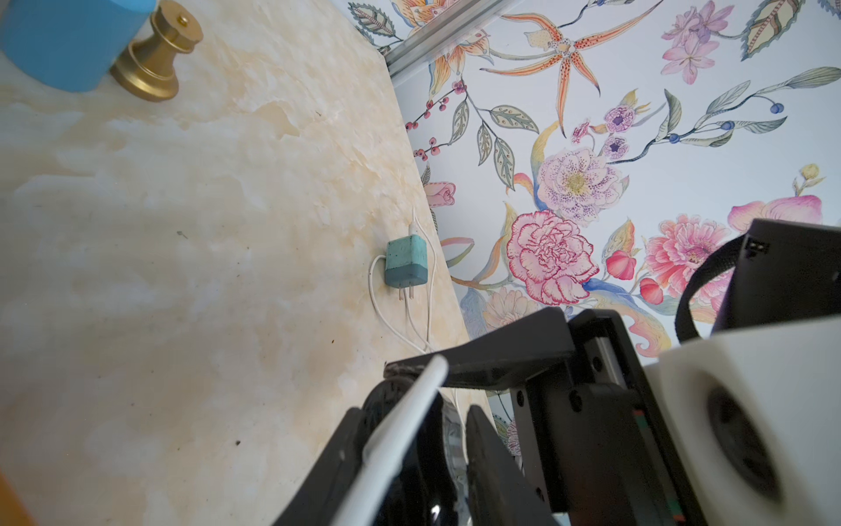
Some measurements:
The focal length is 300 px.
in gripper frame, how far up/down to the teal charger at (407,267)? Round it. down 2 in
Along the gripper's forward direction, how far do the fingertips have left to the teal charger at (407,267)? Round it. ~8 in
